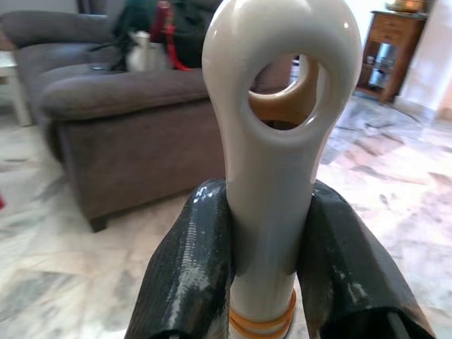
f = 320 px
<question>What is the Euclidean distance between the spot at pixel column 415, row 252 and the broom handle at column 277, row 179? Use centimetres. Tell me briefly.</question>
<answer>About 129.5 centimeters, straight-line.</answer>
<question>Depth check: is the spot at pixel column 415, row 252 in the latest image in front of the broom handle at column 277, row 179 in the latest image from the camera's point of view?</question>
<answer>No.</answer>
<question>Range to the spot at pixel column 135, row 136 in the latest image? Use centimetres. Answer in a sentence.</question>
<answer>I'd estimate 95.4 centimeters.</answer>
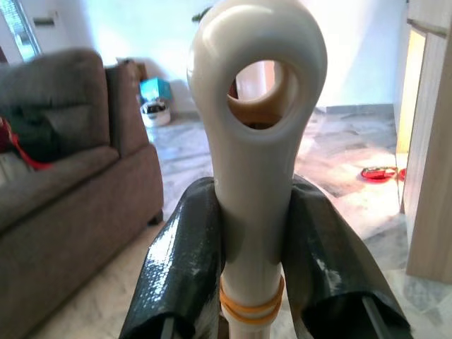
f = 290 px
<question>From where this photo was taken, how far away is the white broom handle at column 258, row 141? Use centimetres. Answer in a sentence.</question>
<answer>I'd estimate 6.3 centimeters.</answer>
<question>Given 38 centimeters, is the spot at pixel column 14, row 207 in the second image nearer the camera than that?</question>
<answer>No.</answer>
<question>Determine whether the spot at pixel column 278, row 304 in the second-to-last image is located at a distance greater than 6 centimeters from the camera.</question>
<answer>Yes.</answer>
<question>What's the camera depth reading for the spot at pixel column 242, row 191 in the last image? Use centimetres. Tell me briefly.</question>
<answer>Close to 7.0 centimeters.</answer>
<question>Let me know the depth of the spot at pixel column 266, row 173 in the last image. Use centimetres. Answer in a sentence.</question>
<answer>Its depth is about 6.7 centimeters.</answer>
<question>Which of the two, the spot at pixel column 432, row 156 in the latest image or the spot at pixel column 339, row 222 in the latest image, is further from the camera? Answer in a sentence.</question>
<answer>The spot at pixel column 432, row 156 in the latest image is deeper.</answer>
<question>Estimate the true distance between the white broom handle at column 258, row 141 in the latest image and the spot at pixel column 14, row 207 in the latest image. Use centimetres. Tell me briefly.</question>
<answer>Around 100.0 centimeters.</answer>
